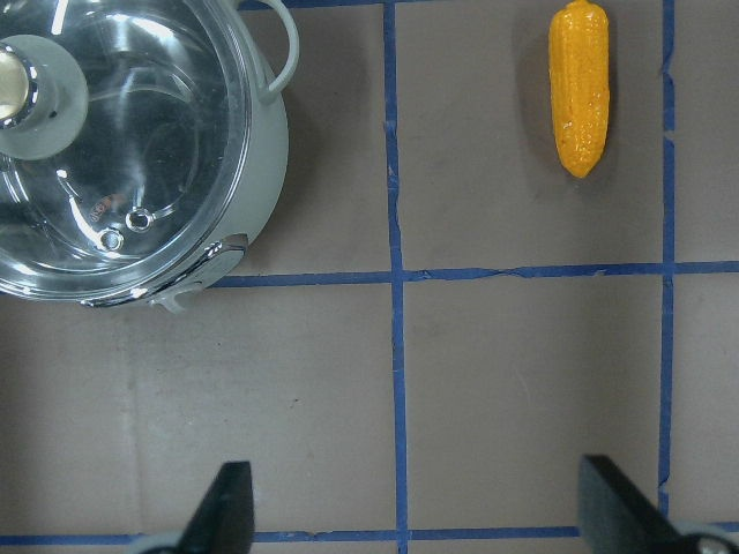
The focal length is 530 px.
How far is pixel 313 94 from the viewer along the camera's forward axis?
46.0 centimetres

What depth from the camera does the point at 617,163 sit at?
46.0 centimetres

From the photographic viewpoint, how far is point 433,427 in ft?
1.575

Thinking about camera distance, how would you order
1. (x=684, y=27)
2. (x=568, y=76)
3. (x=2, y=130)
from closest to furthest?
(x=2, y=130)
(x=568, y=76)
(x=684, y=27)

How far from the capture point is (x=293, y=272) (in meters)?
0.472

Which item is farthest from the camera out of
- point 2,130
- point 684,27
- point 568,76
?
point 684,27

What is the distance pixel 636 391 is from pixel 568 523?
0.443ft

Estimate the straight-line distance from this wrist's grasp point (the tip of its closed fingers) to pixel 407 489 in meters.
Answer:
0.354

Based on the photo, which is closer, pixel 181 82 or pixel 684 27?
pixel 181 82

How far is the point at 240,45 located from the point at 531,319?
0.319 meters

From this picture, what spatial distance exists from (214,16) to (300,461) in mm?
366

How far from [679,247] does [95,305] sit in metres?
0.464

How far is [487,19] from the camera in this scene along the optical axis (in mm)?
453

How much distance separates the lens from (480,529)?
48.7cm

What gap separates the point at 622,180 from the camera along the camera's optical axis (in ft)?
1.511

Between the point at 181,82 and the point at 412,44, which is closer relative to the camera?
the point at 181,82

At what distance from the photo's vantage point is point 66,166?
360 mm

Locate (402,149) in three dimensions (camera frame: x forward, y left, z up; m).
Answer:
(0.463, -0.022, 0.107)

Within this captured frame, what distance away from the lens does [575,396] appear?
0.475 m

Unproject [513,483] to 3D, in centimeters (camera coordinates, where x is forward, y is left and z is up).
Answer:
(48.3, -12.4, -19.0)

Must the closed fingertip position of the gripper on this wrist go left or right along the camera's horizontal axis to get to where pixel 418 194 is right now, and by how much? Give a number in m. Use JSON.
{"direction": "right", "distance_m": 0.026}

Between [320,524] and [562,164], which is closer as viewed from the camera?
[562,164]

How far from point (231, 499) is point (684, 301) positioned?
1.504ft

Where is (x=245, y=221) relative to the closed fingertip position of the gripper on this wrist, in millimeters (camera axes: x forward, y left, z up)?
(218, 104, 97)

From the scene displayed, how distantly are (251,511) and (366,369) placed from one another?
0.333 meters

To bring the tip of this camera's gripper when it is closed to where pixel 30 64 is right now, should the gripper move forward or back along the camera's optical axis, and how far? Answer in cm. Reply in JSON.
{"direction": "forward", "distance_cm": 11.7}

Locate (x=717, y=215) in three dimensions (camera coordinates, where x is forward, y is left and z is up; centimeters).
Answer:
(46.1, -29.6, 5.0)
